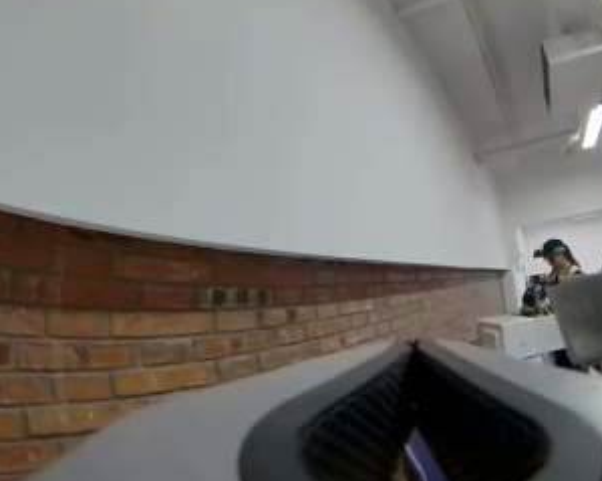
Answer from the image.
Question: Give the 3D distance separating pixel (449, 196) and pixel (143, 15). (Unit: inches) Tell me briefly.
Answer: About 77.2 inches.

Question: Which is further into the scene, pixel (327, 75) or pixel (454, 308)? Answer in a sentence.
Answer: Pixel (454, 308) is more distant.

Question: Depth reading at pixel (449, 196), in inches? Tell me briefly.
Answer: About 75.4 inches from the camera.

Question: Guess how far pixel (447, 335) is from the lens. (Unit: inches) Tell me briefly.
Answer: Roughly 74.4 inches from the viewpoint.

